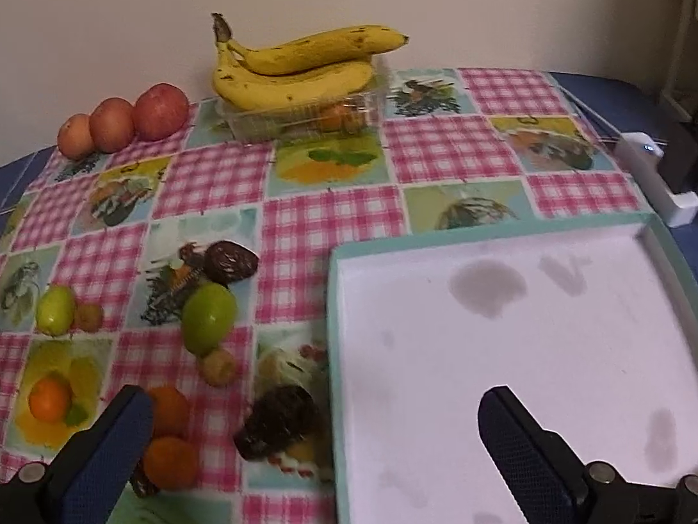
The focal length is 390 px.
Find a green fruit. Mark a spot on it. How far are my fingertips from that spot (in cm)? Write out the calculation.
Where the fingertips would meet: pixel (315, 385), depth ≈ 12.9 cm
Green fruit: pixel (209, 312), depth ≈ 26.1 cm
Forward = object depth - fingertip depth = 26.1 - 12.9 = 13.2 cm
Right of the fingertips ≈ -7.1 cm
Down from the fingertips ≈ -1.2 cm
Straight-line distance = √(forward² + right² + down²) = √(13.2² + (-7.1)² + (-1.2)²) = 15.0 cm
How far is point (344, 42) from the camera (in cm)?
35.4
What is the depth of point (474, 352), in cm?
23.9
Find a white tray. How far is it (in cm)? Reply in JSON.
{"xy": [590, 316], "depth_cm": 23.3}
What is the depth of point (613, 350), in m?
0.21
